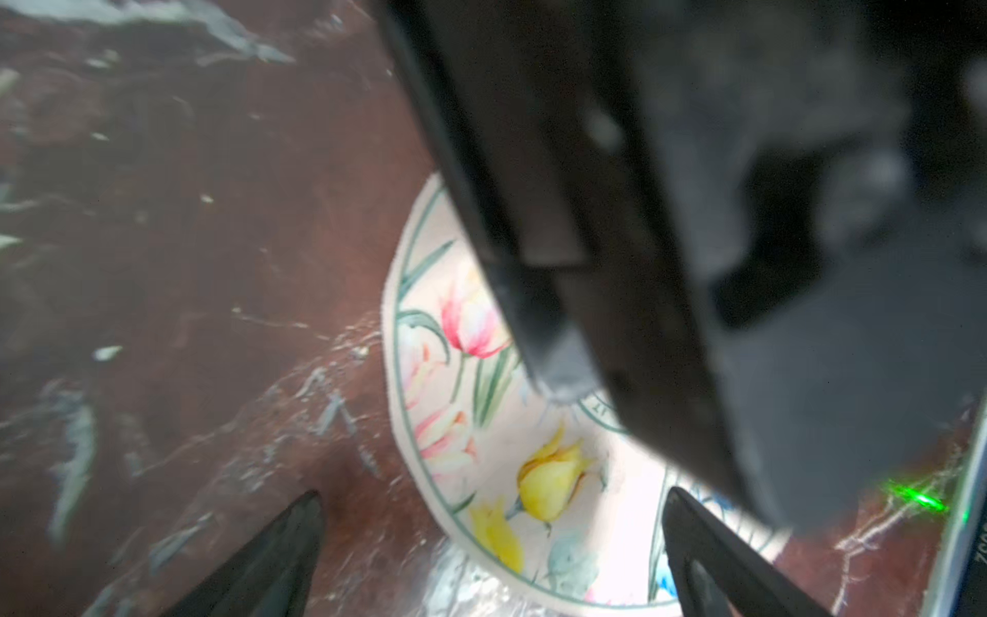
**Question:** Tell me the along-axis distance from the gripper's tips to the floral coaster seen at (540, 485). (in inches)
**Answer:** 0.6 in.

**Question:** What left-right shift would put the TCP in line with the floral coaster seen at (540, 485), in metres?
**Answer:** Right by 0.016 m.

